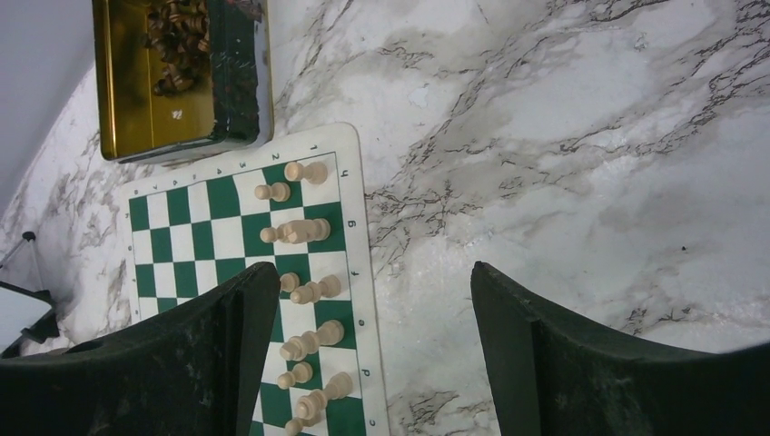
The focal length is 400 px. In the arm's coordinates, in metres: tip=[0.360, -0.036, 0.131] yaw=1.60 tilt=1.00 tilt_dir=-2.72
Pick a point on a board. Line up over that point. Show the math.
Board: pixel (196, 215)
Spot straight below the gripper: (474, 251)
Offset right in the picture ~ -0.274 m
Offset up in the picture ~ 0.028 m
Picture right, in the arm's axes = (cos(yaw), sin(yaw)) = (cos(1.60), sin(1.60)) = (-0.029, 1.000)
Picture up, in the arm's axes = (-sin(yaw), cos(yaw)) = (-1.000, -0.029)
Move = offset right * picture right + offset up * picture up = -0.274 * (-0.029, 1.000) + 0.028 * (-1.000, -0.029) = (-0.020, -0.275) m
Target = tip + move = (0.360, -0.036) + (-0.020, -0.275) = (0.340, -0.311) m
Distance to move = sqrt((-0.020)**2 + (-0.275)**2) = 0.276 m
Lined up before the move (within 0.02 m)? 0.276 >= 0.02, so no
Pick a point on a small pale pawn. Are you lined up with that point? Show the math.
Small pale pawn: pixel (313, 173)
Spot straight below the gripper: (474, 251)
Offset right in the picture ~ -0.116 m
Offset up in the picture ~ 0.056 m
Picture right, in the arm's axes = (cos(yaw), sin(yaw)) = (cos(1.60), sin(1.60)) = (-0.029, 1.000)
Picture up, in the arm's axes = (-sin(yaw), cos(yaw)) = (-1.000, -0.029)
Move = offset right * picture right + offset up * picture up = -0.116 * (-0.029, 1.000) + 0.056 * (-1.000, -0.029) = (-0.053, -0.118) m
Target = tip + move = (0.360, -0.036) + (-0.053, -0.118) = (0.307, -0.154) m
Distance to move = sqrt((-0.053)**2 + (-0.118)**2) = 0.129 m
Lined up (within 0.02 m)? 0.129 >= 0.02, so no
